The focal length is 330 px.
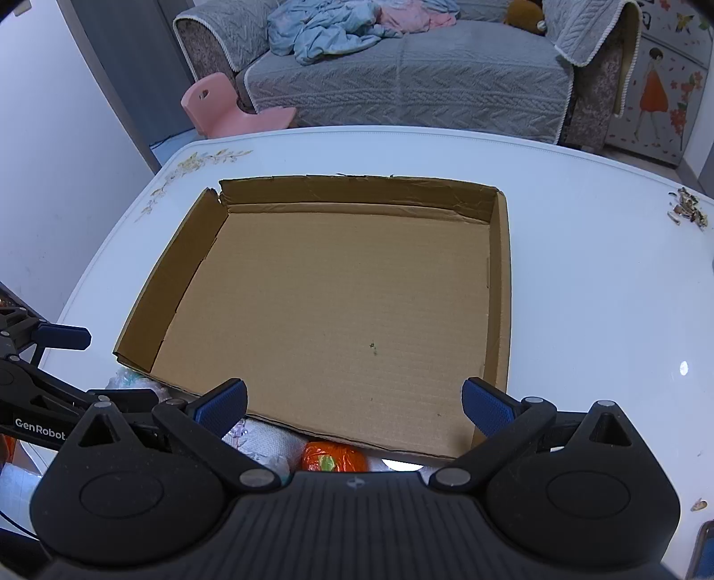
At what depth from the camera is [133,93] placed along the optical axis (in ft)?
4.706

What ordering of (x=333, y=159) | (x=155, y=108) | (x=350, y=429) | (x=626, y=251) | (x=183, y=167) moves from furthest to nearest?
(x=155, y=108)
(x=183, y=167)
(x=333, y=159)
(x=626, y=251)
(x=350, y=429)

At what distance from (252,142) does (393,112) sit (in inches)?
28.21

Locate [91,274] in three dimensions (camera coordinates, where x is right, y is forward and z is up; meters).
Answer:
(-0.449, 0.420, 0.049)

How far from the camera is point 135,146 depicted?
43.89 inches

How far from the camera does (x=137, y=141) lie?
1.112 m

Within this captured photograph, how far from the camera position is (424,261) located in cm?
30.7

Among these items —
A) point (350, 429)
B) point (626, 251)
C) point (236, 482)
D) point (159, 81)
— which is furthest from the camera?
point (159, 81)

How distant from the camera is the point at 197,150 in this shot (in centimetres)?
53.9

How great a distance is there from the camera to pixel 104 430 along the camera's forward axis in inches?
2.60

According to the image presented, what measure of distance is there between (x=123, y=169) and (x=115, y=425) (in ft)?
5.050

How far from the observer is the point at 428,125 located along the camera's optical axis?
3.364 ft

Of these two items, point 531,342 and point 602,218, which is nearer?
point 531,342

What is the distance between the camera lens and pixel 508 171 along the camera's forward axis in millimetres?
362

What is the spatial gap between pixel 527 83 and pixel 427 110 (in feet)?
1.197

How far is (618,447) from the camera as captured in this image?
53 millimetres

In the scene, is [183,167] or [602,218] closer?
[602,218]

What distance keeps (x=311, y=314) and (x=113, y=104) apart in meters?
1.445

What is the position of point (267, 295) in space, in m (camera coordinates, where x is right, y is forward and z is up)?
(-0.089, 0.316, 0.008)

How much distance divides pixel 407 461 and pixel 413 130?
431mm

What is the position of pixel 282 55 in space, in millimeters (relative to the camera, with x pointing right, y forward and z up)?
(-291, 985, 956)

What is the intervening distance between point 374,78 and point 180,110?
4.851ft

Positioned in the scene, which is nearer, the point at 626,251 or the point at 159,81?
the point at 626,251
